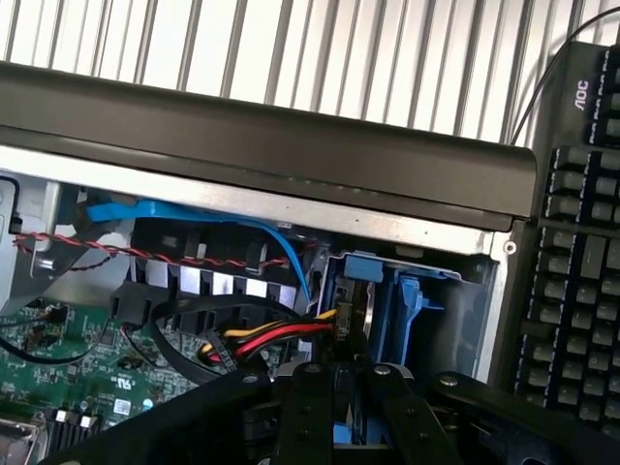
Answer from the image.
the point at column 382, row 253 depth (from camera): 169 millimeters.
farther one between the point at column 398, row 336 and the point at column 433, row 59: The point at column 433, row 59.
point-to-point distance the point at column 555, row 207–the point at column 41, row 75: 332 millimeters.
